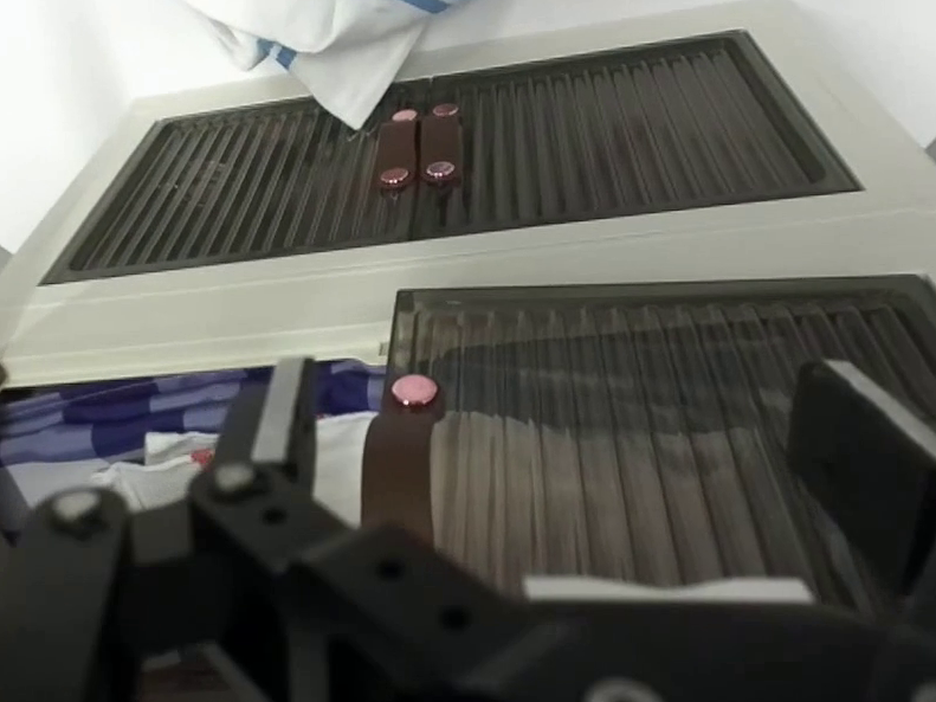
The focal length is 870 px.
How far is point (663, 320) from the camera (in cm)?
34.2
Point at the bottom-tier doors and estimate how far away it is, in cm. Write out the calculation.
Pixel: (634, 127)
Opposite edges: (107, 190), (802, 110)
Size in the image = √((802 - 107)² + (190 - 110)²) = 700 px
True size ≈ 39.1 cm
Distance = focal length · true size / size in the image = 870 · 39.1 / 700 = 48.6 cm
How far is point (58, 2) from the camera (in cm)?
62.8
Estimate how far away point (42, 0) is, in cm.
62.8
